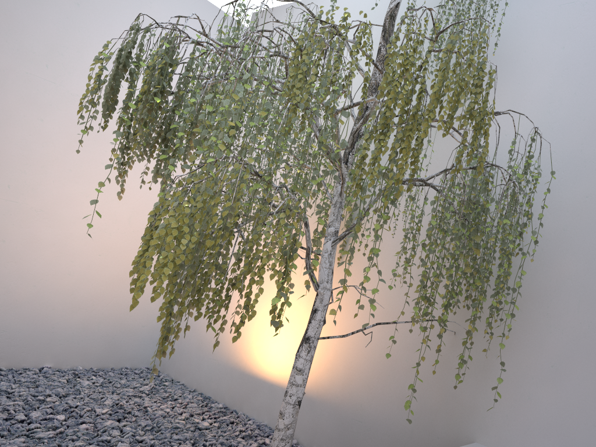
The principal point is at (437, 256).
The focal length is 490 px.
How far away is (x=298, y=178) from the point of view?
2032 millimetres

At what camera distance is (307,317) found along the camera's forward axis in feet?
11.2

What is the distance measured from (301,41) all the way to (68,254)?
9.77 ft

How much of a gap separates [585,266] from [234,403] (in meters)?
2.74

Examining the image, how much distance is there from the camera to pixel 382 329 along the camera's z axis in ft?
10.0

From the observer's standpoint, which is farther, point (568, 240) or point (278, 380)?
point (278, 380)

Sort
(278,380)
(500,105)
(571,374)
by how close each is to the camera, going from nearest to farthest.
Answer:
(571,374) < (500,105) < (278,380)

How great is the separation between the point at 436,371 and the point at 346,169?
125cm

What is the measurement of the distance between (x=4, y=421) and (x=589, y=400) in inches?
120

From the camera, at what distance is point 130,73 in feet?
6.98

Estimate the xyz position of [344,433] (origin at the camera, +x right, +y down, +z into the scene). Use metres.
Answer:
(-0.55, 1.10, 3.05)

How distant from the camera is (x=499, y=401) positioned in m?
2.55

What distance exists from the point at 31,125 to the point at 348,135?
7.15 feet

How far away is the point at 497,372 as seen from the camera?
259 centimetres

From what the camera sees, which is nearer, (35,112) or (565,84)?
(565,84)

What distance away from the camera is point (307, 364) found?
8.56ft

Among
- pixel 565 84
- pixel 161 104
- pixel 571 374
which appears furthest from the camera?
pixel 565 84

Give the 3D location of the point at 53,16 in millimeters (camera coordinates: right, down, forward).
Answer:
(-2703, -1676, 3417)

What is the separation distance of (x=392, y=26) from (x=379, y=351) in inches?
74.4

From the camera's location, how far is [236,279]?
1790 mm

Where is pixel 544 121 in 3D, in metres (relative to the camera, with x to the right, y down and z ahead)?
(0.59, -0.75, 2.74)

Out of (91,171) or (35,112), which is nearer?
(35,112)

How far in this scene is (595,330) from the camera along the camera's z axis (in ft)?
7.76
